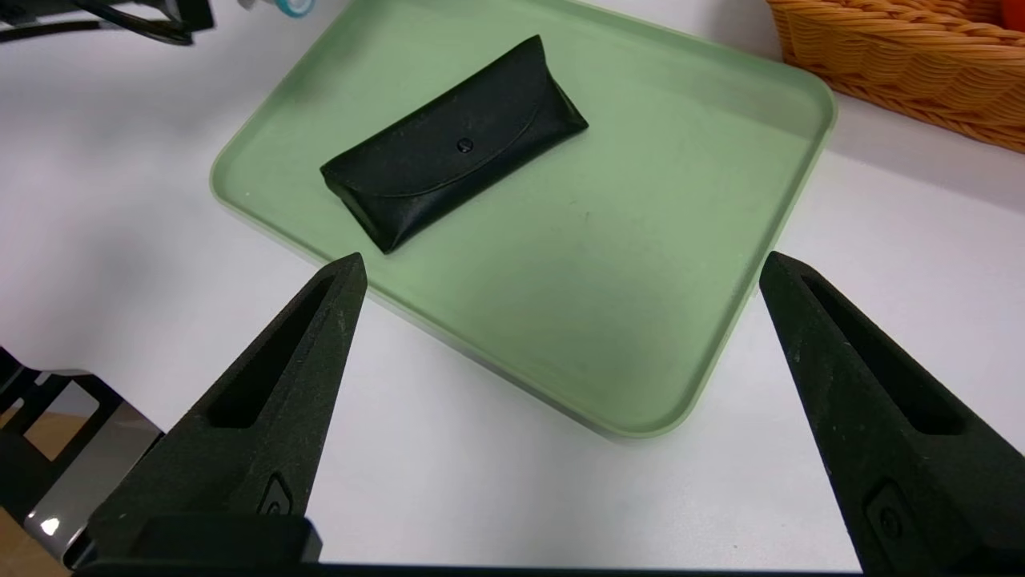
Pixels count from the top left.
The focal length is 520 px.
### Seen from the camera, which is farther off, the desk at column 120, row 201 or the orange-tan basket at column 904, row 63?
Looks like the desk.

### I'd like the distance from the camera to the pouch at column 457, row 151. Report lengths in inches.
13.1 in from the camera.

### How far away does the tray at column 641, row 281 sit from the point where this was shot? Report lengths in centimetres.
31.6 cm.

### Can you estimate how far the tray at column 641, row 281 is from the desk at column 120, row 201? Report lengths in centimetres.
About 41.1 cm.

